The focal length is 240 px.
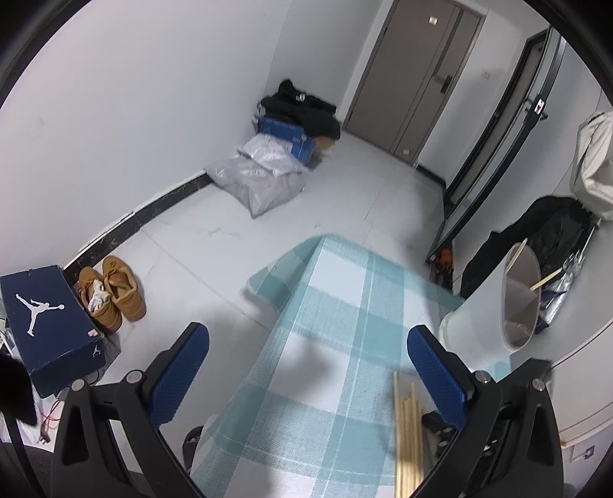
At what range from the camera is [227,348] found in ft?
1.987

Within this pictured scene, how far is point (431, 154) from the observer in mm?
1961

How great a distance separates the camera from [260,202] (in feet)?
2.995

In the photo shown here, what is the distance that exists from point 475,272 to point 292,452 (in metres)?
0.679

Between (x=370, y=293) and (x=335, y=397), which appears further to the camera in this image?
(x=370, y=293)

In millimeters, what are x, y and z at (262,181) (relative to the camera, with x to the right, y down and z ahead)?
(-181, -337, 945)

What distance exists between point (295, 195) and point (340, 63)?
1.384 metres

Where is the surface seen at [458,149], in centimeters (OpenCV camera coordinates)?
(149.2, -109.6, 176.7)

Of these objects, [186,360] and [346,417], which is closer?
[186,360]

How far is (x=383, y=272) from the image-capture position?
0.358m

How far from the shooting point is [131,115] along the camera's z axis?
1.528ft

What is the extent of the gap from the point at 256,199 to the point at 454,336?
0.834 m

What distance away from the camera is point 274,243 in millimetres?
911

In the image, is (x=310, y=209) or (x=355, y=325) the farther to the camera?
(x=310, y=209)

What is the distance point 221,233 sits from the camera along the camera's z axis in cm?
86.5

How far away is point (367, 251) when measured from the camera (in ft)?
1.237

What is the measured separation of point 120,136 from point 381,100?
2.263 m

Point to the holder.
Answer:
(517, 295)
